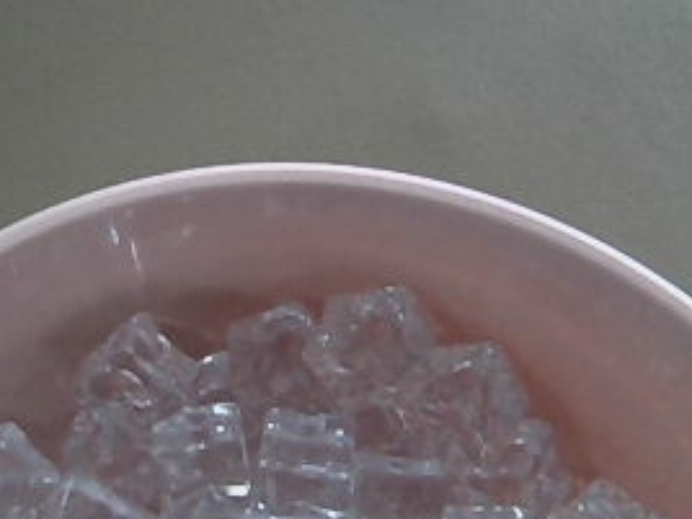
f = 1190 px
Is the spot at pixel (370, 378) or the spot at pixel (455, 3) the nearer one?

spot at pixel (370, 378)

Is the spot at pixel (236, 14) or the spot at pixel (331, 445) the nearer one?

spot at pixel (331, 445)

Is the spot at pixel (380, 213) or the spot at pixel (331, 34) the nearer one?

spot at pixel (380, 213)

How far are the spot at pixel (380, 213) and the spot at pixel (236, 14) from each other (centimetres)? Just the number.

11.1

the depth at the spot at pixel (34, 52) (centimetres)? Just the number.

28.8

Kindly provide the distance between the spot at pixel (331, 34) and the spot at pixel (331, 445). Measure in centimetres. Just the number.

10.2

